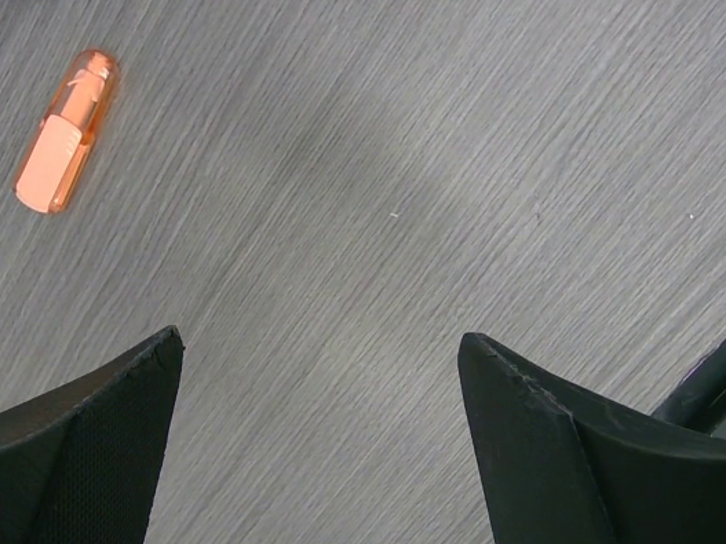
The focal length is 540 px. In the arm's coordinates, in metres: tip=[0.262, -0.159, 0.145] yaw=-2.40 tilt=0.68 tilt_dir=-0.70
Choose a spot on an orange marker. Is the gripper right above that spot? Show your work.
Orange marker: at (64, 150)
Going straight down, the gripper lands at: (354, 253)
Offset right in the image ~ -0.142 m
Offset up in the image ~ 0.052 m
Image right, in the arm's axes = (cos(yaw), sin(yaw)) = (cos(-2.40), sin(-2.40)) = (-0.737, -0.675)
Image up, in the arm's axes = (-sin(yaw), cos(yaw)) = (0.675, -0.737)
Move = offset right * image right + offset up * image up = -0.142 * (-0.737, -0.675) + 0.052 * (0.675, -0.737) = (0.140, 0.058) m
Goal = tip + move = (0.262, -0.159) + (0.140, 0.058) = (0.402, -0.101) m
Length of the move = sqrt(0.140**2 + 0.058**2) = 0.152 m
Lined up (within 0.02 m)? 0.152 >= 0.02, so no
